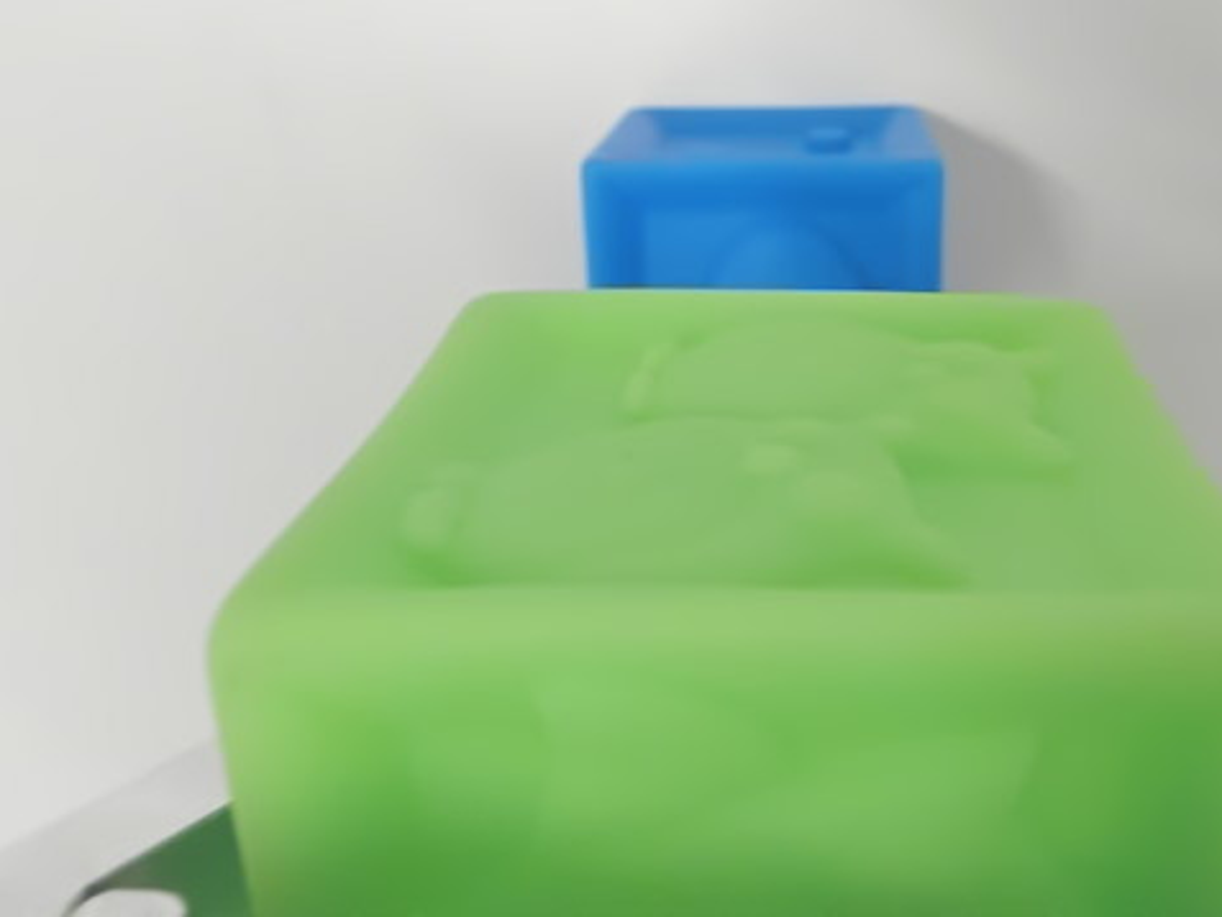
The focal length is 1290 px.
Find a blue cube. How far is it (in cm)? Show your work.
Pixel: (705, 198)
Edge pixels: (585, 199), (941, 199)
Size in pixels = 941 - 585 = 356 px
Real size ≈ 5.3 cm
Distance from the camera = focal length × real size / size in pixels = 1290 × 5.3 / 356 = 19.2 cm
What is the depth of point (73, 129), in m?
0.241
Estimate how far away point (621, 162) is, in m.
0.192
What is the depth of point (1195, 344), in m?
0.252
